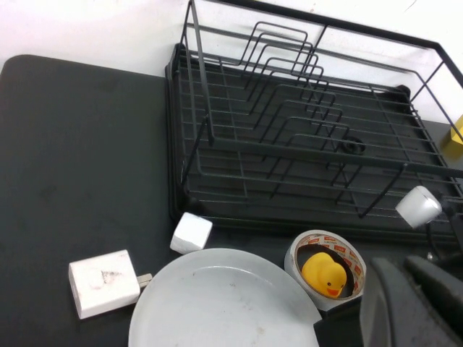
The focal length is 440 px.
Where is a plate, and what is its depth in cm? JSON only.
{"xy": [215, 296], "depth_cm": 44.4}
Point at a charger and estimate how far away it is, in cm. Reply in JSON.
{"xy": [105, 282], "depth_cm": 39.9}
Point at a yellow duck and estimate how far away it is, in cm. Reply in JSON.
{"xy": [322, 272], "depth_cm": 47.7}
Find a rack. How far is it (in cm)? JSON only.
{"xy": [325, 130], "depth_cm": 69.0}
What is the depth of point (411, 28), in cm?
70.4
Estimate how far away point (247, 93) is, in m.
0.699
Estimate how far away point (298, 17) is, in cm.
67.1
